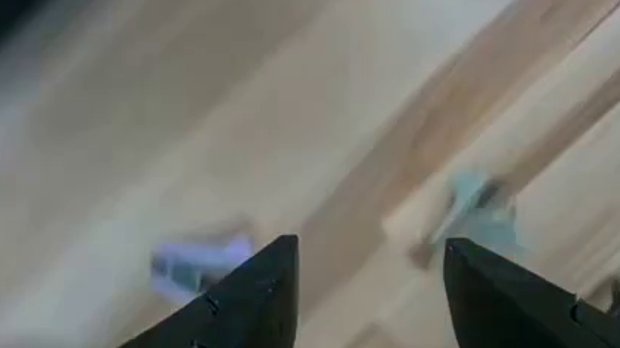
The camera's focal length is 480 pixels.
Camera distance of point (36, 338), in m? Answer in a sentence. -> In camera coordinates, point (36, 338) has a depth of 0.262 meters.
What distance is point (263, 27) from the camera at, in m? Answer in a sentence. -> Point (263, 27) lies at roughly 0.240 meters from the camera.
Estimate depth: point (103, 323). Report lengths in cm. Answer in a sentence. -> The estimated depth of point (103, 323) from the camera is 26.4 centimeters.
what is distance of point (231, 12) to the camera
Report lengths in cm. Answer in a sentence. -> Point (231, 12) is at a depth of 23.7 centimeters.
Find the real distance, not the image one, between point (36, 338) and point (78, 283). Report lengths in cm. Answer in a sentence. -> The straight-line distance between point (36, 338) and point (78, 283) is 4.0 centimeters.
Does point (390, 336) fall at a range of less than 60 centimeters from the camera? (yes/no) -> yes
